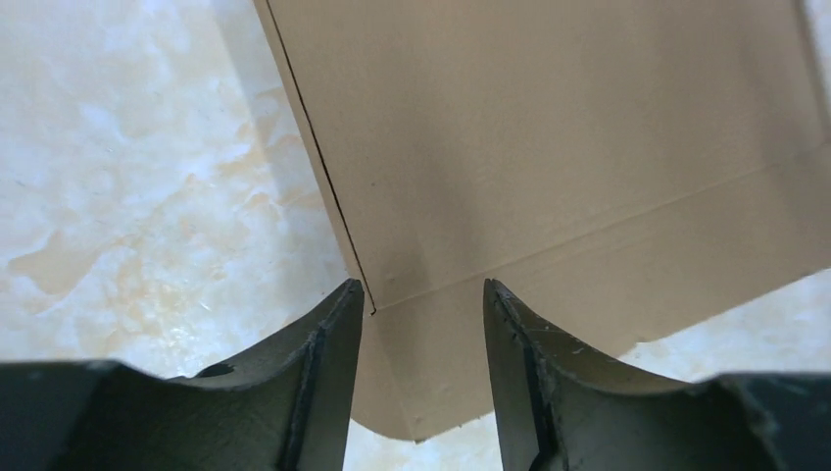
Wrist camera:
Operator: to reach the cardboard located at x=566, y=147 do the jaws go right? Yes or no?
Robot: Yes.
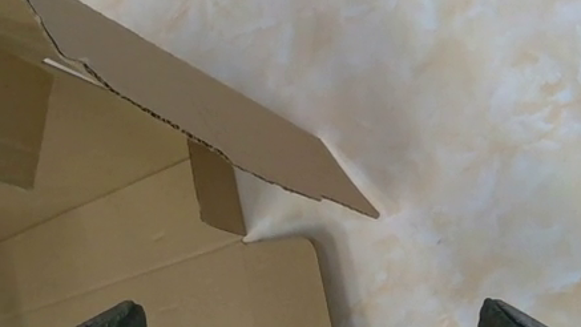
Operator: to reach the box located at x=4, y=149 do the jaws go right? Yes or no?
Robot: No.
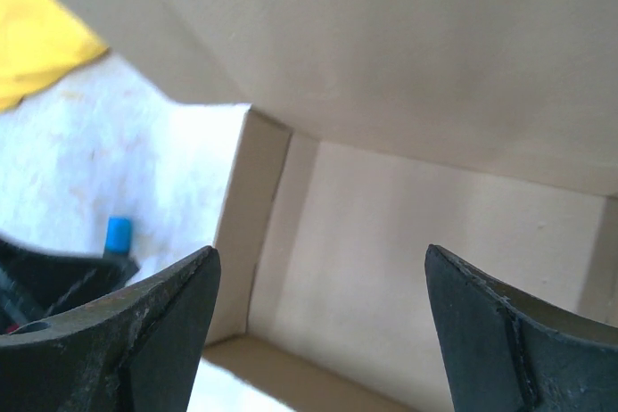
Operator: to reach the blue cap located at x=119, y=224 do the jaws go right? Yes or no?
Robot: No.
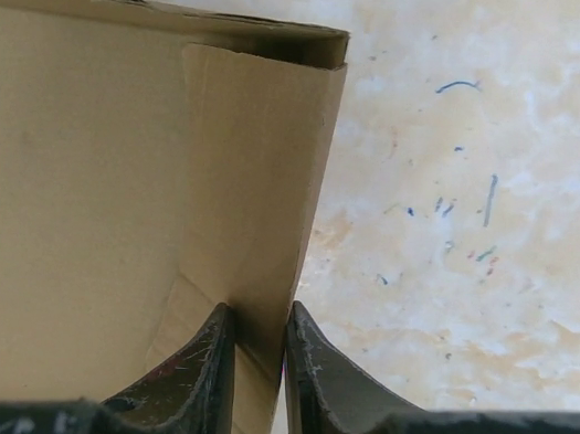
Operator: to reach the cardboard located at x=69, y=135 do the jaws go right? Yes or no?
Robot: No.
